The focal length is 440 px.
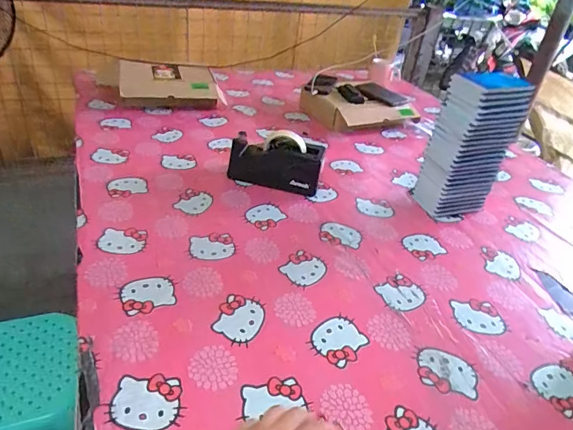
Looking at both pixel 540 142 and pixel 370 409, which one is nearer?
pixel 370 409

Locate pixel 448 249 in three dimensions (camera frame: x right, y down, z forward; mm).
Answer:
(319, 67, 860)

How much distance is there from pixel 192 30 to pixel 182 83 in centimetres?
38.7

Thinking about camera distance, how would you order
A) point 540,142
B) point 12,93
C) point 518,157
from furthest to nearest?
point 540,142, point 12,93, point 518,157

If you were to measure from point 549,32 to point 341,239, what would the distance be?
117.0 centimetres

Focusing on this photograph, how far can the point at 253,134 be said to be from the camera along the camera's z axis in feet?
4.048

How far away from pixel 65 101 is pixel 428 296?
1.436m

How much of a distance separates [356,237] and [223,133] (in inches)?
20.24

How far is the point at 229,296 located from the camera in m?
0.675

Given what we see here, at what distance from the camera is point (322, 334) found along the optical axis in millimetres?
637

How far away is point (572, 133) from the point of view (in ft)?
6.278

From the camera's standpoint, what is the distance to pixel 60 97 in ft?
5.173

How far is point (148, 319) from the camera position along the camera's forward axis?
2.040ft

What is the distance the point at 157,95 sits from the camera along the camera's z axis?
1.240 metres

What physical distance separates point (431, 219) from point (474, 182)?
11.7 cm

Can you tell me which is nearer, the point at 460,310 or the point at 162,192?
the point at 460,310

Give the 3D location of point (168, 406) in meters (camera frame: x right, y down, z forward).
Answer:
(-0.140, 0.227, 0.517)

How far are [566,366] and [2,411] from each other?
3.034 feet

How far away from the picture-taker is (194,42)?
5.331ft

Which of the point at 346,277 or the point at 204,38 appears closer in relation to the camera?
the point at 346,277

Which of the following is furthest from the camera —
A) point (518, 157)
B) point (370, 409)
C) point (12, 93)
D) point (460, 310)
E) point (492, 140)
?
point (12, 93)

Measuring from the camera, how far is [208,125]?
1.226 meters

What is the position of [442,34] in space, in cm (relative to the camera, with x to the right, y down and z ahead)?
(72.3, -83.5, 202.2)
